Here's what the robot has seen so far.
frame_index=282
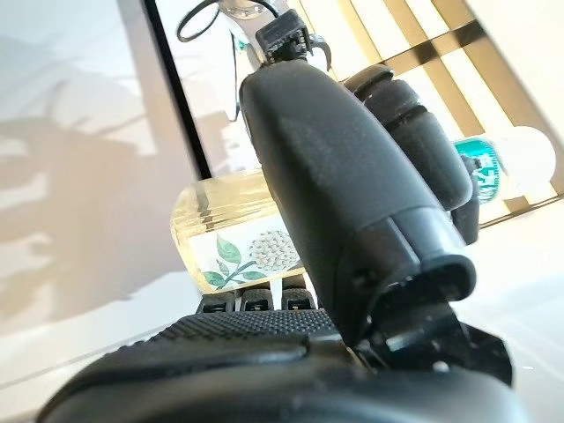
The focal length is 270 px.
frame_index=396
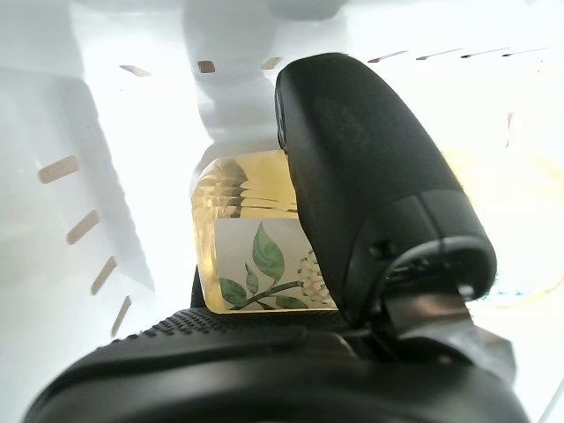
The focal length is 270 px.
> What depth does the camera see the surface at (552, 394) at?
Judging by eye, the surface at (552, 394) is 0.226m from the camera.
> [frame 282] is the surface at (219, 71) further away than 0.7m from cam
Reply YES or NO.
NO.
